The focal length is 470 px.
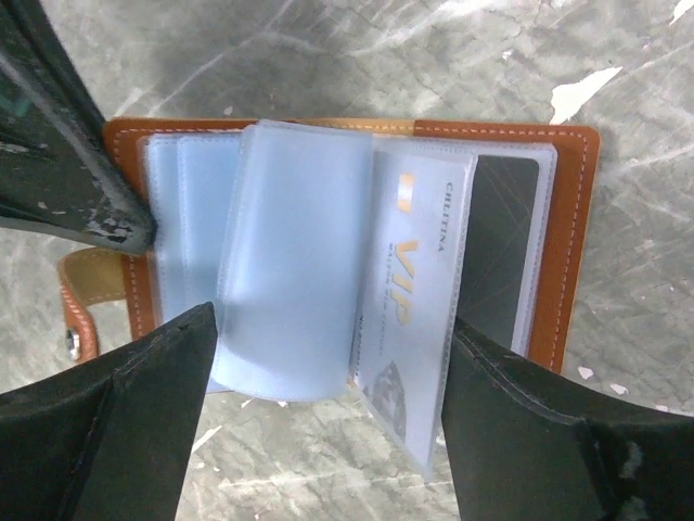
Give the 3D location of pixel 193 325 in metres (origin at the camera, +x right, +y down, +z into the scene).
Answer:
(-0.042, 0.018, 0.128)

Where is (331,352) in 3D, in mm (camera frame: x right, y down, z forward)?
(-5, 28, 143)

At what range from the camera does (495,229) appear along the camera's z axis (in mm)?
138

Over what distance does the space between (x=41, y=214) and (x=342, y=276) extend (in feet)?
0.29

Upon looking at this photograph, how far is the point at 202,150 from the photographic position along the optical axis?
0.14 meters

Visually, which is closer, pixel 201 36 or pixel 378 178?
pixel 378 178

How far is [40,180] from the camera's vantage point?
0.430 feet

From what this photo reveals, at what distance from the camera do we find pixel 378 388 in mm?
137

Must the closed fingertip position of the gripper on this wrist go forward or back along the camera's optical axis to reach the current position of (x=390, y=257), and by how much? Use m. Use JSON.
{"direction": "back", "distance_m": 0.020}

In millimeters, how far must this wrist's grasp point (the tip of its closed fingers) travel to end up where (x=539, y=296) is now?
70

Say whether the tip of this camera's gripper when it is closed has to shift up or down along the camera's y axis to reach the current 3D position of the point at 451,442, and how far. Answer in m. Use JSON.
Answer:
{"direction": "down", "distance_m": 0.028}

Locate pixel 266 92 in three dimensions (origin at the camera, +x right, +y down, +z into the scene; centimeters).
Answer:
(-3.4, -7.1, 19.7)

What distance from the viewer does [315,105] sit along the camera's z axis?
0.19 meters

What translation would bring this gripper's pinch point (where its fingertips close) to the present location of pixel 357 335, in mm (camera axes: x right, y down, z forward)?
(12, 5, -4)

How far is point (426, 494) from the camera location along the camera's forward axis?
185mm

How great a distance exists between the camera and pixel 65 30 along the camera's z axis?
239mm

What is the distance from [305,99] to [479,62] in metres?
0.07

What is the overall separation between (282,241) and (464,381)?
0.06 metres

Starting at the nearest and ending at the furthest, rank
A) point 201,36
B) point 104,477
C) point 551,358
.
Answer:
point 104,477
point 551,358
point 201,36

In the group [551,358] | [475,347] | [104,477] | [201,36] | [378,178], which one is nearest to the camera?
[104,477]

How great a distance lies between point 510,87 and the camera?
16.1 cm

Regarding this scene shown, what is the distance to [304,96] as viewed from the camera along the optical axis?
0.19 meters

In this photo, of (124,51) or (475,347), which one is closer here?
(475,347)

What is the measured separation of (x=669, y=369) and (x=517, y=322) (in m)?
0.05

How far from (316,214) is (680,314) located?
0.386ft

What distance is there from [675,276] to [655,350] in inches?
0.95

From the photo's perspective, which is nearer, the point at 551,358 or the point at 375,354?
the point at 375,354
